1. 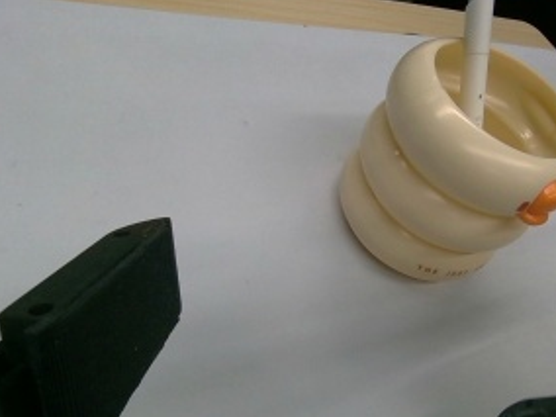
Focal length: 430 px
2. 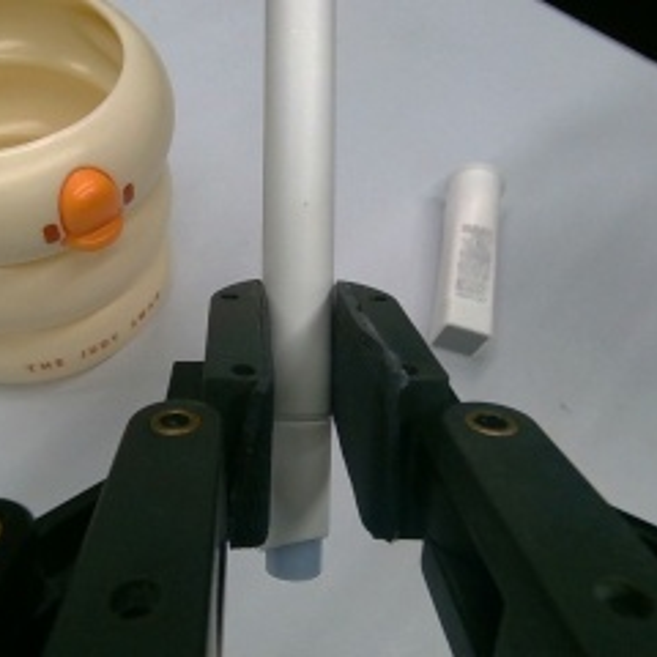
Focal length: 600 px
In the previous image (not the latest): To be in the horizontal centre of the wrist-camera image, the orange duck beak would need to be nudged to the left.
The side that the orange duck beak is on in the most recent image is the left.
